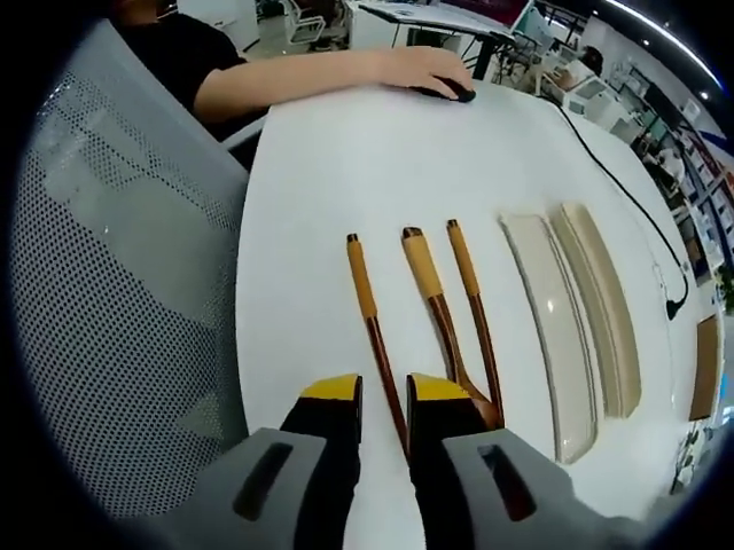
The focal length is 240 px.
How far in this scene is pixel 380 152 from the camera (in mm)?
219

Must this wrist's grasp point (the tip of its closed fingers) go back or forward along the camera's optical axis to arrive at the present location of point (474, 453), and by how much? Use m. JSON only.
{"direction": "back", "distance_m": 0.078}

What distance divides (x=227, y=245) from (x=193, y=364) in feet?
0.353

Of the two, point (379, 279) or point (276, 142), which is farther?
point (276, 142)

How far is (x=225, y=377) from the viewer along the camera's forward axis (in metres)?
0.154

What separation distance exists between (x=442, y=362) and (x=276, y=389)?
10.7cm

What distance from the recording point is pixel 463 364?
145 mm

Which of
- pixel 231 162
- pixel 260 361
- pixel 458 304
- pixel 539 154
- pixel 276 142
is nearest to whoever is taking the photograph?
pixel 260 361

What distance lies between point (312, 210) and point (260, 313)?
8.9cm

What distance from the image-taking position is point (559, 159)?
263mm

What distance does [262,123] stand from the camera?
0.405m

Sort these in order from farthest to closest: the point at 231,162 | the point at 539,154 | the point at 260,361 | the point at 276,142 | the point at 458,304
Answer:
the point at 539,154, the point at 276,142, the point at 231,162, the point at 458,304, the point at 260,361

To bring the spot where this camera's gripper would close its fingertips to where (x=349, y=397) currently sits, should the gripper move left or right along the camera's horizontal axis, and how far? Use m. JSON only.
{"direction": "left", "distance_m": 0.024}

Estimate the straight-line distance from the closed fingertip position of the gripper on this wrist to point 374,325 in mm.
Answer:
33

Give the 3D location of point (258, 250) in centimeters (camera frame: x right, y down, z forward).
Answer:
(-9.1, -1.3, 16.7)

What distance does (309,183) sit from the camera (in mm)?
196

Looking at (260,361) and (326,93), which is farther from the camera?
(326,93)

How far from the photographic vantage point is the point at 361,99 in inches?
10.50

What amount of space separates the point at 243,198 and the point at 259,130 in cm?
31.8

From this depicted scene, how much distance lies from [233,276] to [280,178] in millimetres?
98

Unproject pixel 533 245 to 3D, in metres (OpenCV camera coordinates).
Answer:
(0.141, -0.020, 0.189)

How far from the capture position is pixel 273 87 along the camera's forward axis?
23.6 cm

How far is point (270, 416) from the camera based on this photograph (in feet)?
0.397

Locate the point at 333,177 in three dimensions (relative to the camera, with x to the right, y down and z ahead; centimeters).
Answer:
(-4.1, -8.0, 20.1)

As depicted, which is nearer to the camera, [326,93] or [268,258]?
[268,258]

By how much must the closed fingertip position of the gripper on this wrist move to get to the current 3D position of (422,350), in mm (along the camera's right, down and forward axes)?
(16, -2, 20)

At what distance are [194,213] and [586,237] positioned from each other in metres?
0.367
